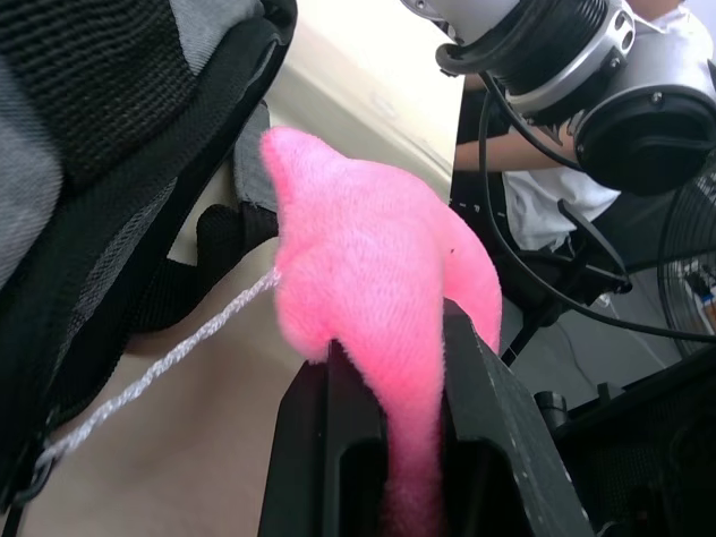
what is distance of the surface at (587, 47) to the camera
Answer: 201 millimetres
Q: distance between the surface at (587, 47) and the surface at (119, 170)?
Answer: 204 millimetres
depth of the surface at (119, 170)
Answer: 101 millimetres
